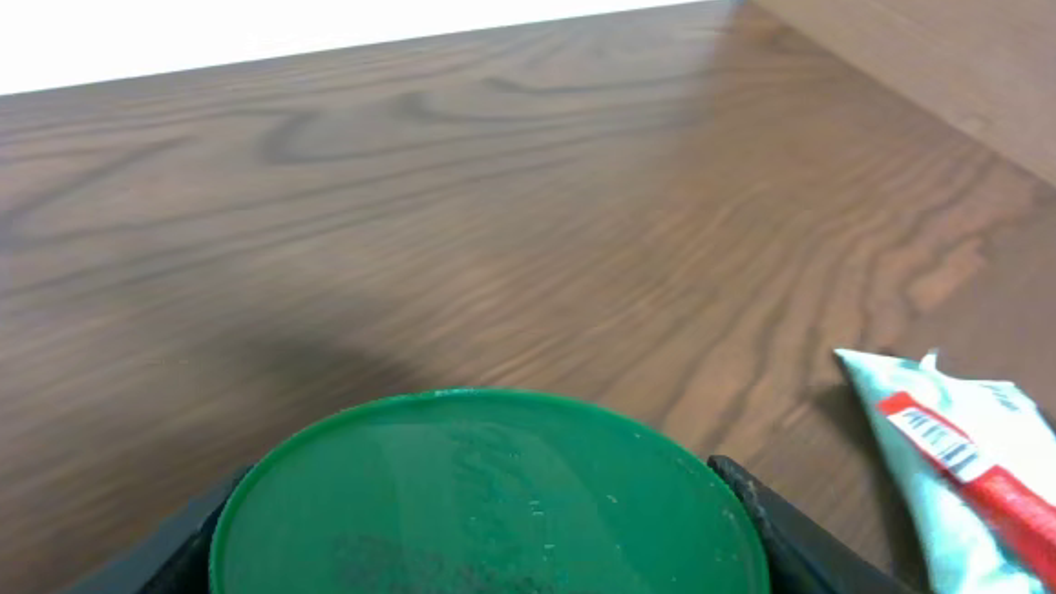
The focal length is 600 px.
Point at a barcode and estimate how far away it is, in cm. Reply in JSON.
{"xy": [949, 448], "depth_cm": 23.0}
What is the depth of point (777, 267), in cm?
34.4
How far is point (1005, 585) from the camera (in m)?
0.215
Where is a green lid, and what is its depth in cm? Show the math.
Pixel: (457, 512)
Endpoints: (223, 511), (742, 511)
Span in pixels = 742 - 223 = 519 px
Physical span ≈ 6.2 cm
Depth = focal length · physical span / span in pixels = 600 · 6.2 / 519 = 7.2 cm
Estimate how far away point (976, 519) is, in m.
0.226
